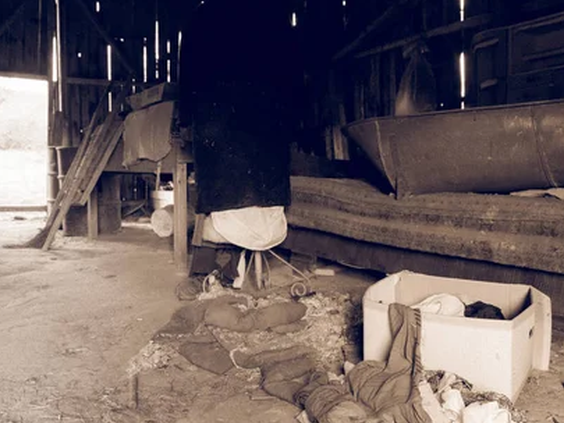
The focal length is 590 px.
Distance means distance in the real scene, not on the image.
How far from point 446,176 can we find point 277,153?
4.38 feet

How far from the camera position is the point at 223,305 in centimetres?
397

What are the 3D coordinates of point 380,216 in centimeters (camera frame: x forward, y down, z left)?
(426, 3, -70)

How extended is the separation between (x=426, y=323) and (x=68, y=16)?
995 cm

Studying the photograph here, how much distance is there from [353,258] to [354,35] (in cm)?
433

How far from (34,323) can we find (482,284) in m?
2.86

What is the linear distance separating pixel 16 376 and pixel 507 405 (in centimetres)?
241

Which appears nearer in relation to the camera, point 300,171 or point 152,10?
point 300,171

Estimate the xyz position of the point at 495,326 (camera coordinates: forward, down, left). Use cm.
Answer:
(254, 48, -89)

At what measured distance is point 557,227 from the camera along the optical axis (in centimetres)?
317

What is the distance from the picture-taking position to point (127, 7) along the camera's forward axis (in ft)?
36.5

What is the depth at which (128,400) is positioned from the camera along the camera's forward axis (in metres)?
2.82

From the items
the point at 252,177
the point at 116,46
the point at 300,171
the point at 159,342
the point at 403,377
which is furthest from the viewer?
the point at 116,46

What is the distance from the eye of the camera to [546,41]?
5235 millimetres

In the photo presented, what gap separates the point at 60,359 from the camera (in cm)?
335

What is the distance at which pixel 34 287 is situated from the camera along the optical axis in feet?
16.0

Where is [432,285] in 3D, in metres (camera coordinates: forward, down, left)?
(3.38, 0.42, -0.84)

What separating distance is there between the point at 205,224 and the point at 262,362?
71.7 inches

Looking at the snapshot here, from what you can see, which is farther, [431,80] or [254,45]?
[431,80]

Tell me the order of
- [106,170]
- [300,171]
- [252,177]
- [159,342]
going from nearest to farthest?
[159,342] → [252,177] → [300,171] → [106,170]

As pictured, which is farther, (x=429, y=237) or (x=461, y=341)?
(x=429, y=237)

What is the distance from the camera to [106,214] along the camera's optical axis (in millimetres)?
8327

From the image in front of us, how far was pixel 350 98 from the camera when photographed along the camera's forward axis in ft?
26.7
